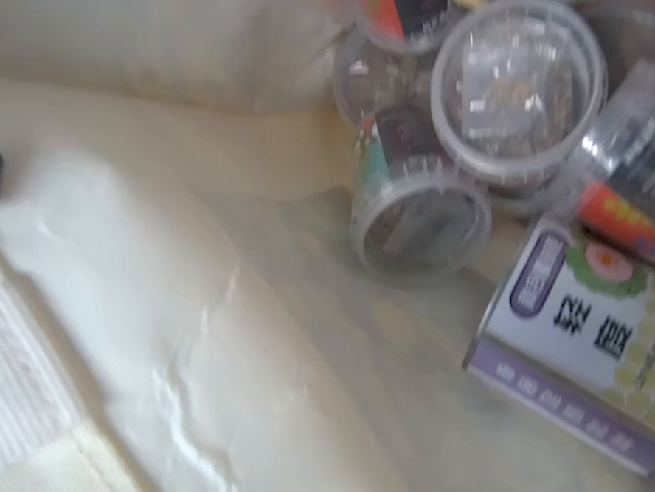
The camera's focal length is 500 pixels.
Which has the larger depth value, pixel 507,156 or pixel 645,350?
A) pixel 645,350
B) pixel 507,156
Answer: B
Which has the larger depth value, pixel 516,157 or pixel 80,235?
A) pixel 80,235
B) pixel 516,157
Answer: B
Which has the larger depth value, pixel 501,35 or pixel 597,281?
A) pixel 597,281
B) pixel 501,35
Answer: B
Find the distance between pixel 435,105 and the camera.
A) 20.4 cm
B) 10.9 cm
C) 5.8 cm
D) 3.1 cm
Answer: A
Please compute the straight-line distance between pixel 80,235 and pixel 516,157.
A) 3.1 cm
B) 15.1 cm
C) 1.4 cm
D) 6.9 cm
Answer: B
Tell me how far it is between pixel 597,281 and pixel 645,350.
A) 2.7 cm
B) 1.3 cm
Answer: A
